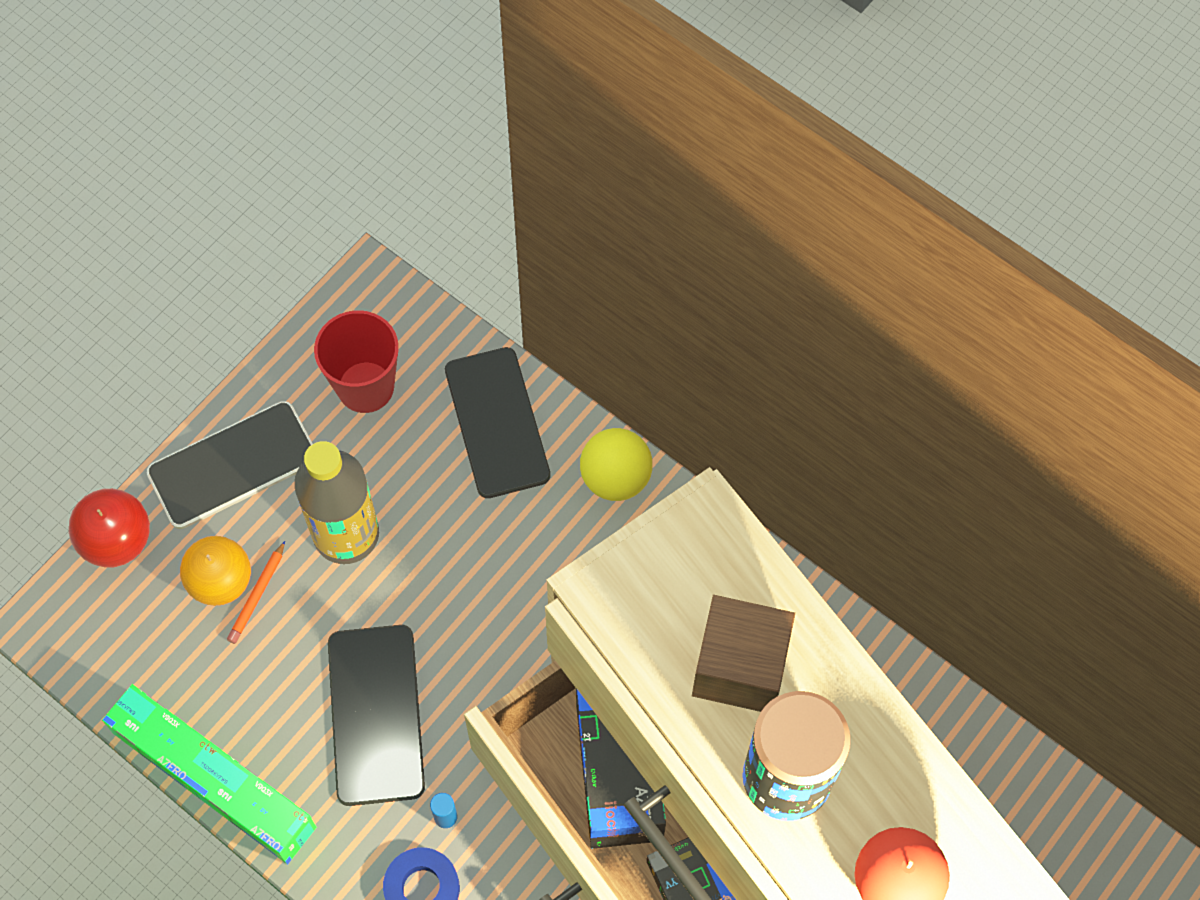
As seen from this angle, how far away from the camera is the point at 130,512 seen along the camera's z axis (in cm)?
180.2

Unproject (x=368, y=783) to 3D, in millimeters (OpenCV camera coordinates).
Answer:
(-201, 289, 1759)

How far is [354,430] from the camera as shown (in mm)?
1897

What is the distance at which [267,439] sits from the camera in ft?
6.18

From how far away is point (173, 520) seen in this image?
72.91 inches

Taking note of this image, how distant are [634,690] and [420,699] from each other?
0.33 meters

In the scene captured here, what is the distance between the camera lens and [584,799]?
1750 mm

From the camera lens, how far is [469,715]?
1662mm

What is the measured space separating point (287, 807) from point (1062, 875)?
0.66 m

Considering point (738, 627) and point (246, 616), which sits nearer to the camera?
point (738, 627)

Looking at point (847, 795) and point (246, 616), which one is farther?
point (246, 616)

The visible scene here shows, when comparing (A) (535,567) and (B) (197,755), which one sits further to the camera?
(A) (535,567)

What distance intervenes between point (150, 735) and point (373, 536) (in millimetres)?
264

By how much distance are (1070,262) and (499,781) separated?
136.0 centimetres

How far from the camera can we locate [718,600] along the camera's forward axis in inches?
58.65

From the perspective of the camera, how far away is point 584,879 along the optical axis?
1.61m

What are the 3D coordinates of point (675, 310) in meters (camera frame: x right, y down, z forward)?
(0.082, -0.152, 2.212)
